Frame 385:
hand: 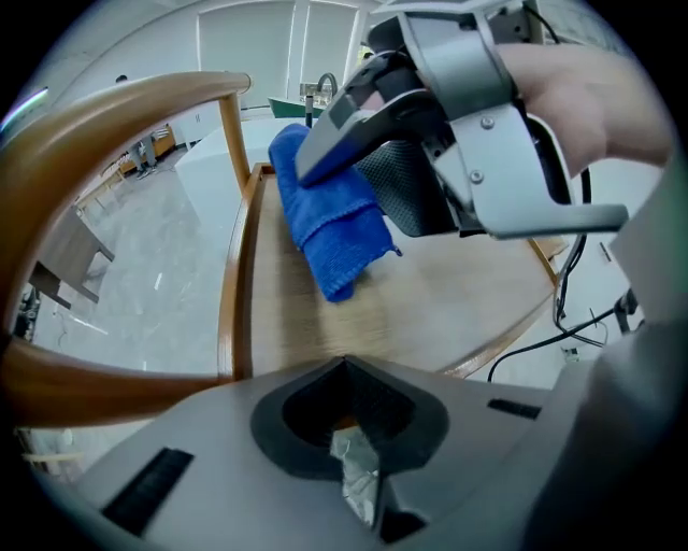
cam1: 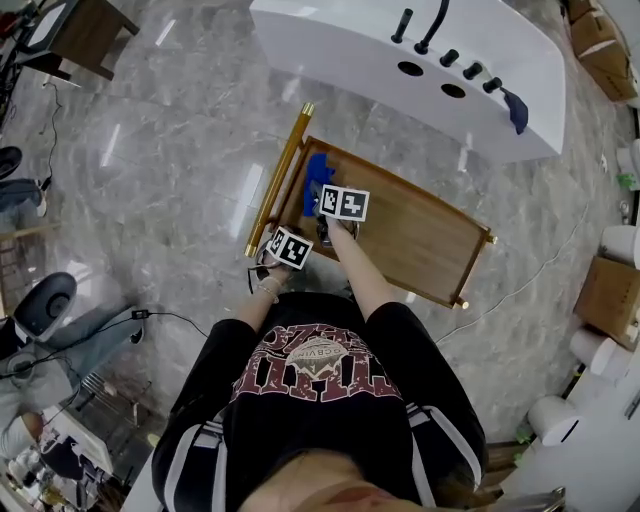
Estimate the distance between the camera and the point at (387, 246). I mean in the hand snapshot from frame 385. 11.7 centimeters
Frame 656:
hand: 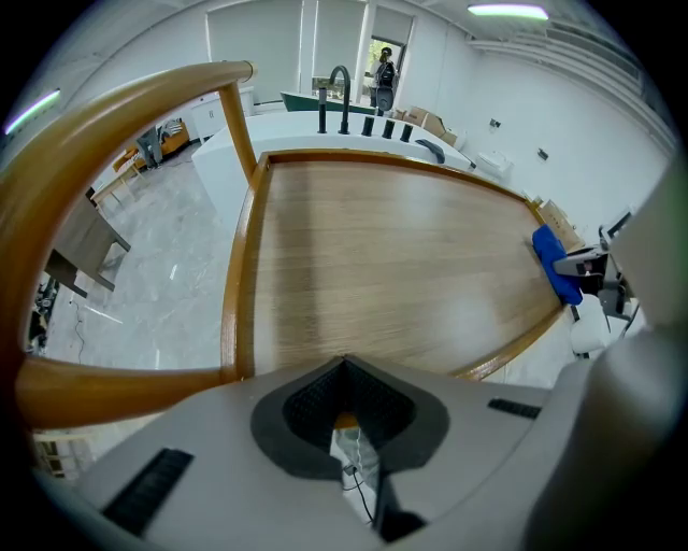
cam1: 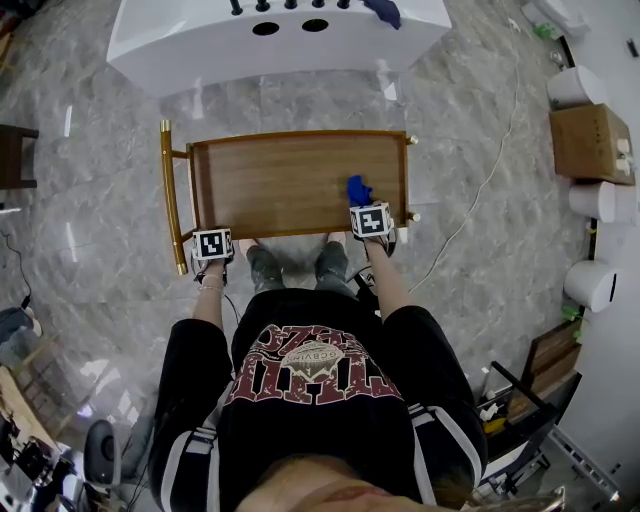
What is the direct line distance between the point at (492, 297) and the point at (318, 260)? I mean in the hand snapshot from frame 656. 19.7 centimeters
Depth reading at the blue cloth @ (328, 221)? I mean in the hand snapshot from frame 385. 11.6 centimeters
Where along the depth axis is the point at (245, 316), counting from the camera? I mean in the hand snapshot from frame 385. 11.8 centimeters
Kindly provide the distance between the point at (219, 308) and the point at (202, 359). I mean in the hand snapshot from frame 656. 28.4 centimeters
